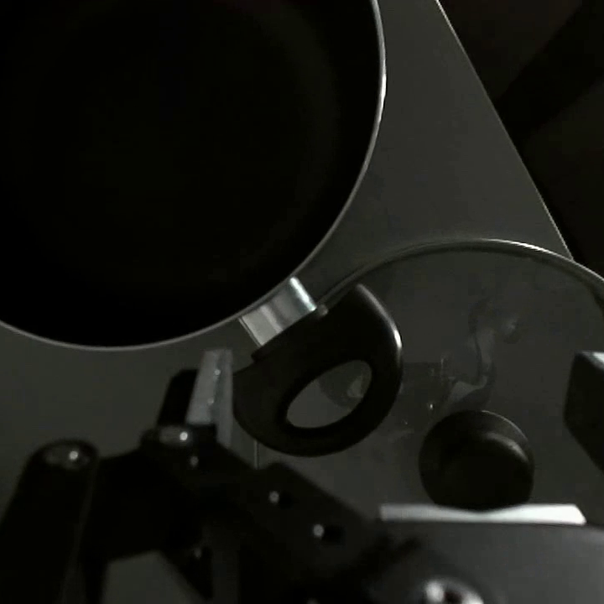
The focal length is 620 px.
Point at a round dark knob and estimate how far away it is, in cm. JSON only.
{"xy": [476, 458], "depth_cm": 31.7}
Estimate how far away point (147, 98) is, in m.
0.378
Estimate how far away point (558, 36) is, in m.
0.815
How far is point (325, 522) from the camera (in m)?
0.088
